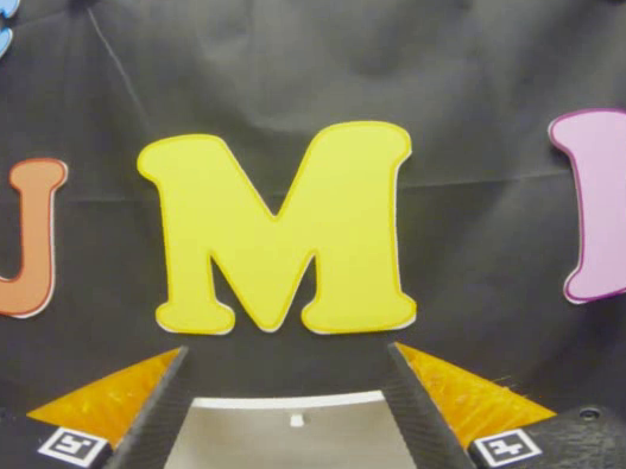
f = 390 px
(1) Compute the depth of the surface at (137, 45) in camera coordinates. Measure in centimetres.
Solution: 45.0 centimetres
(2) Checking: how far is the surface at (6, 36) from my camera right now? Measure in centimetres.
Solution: 43.2 centimetres
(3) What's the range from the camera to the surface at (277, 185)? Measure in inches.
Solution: 18.3 inches
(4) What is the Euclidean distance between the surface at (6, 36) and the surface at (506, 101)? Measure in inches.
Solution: 34.4 inches
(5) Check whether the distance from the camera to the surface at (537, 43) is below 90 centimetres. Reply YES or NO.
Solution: YES
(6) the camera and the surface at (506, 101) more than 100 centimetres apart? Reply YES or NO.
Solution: NO
